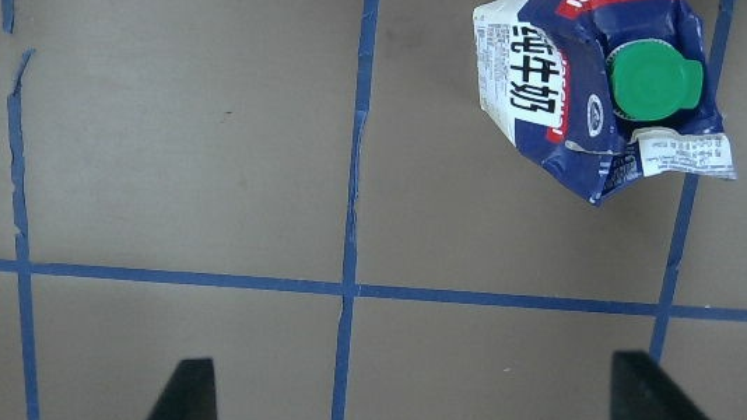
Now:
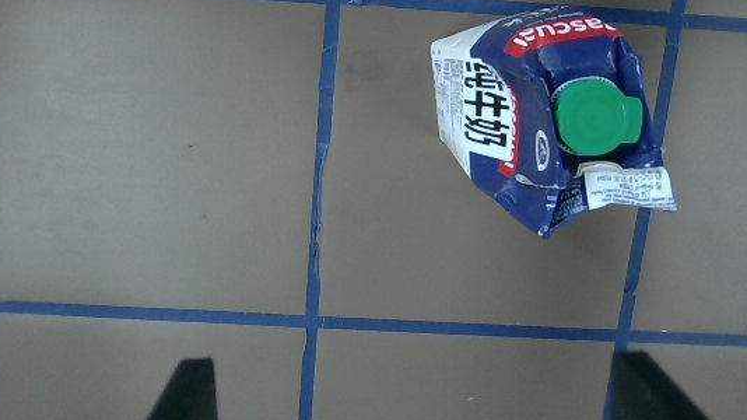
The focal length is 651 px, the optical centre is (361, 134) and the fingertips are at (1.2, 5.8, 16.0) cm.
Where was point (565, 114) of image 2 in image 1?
[621, 78]
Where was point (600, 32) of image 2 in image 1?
out of view
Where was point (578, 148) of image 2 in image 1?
[634, 113]
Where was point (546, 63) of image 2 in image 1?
[601, 25]
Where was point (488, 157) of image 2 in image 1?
[535, 124]
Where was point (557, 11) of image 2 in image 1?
out of view
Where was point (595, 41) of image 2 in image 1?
[653, 2]
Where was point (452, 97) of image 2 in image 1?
[496, 63]
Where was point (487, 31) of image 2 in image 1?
out of view
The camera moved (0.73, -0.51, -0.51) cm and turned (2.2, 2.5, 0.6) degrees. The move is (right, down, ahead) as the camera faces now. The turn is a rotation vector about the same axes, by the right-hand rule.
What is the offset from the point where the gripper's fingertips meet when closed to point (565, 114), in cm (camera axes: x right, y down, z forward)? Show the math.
Same point in image 1: (621, 78)
Lens distortion: small
Corrected for the turn = (621, 78) rotated by (-2.2, -2.5, -0.6) degrees = (588, 101)
Disparity in x = 588 - 565 = 23 px
Pixels from centre = 588 - 361 = 227 px
Depth = (focal length * move right - pixels from centre * move ahead) / disparity = (651 * 0.73 - 227 * (-0.51)) / 23 = (475.23 - (-115.77)) / 23 = 591 / 23 = 25.7 cm
Right of the camera = (x - centre x) * depth / focal length = (565 - 361) * 25.7 / 651 = 8.1 cm
Down from the camera = (y - centre y) * depth / focal length = (114 - 134) * 25.7 / 651 = -0.8 cm
Offset = (right, down, depth) - fingertips = (8.1, -0.8, 25.7) - (1.2, 5.8, 16.0) = (6.9, -6.6, 9.7) cm
Between the fingers? no
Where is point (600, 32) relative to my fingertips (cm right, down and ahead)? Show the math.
Same point in image 1: out of view, so can't triangulate
Depth by eye ≈ 28.0 cm
Right of the camera = (x - centre x) * depth / focal length = (600 - 361) * 28.0 / 651 = 10.3 cm
Down from the camera = (y - centre y) * depth / focal length = (32 - 134) * 28.0 / 651 = -4.4 cm
Offset = (right, down, depth) - fingertips = (10.3, -4.4, 28.0) - (1.2, 5.8, 16.0) = (9.1, -10.2, 12.0) cm
Between the fingers? no
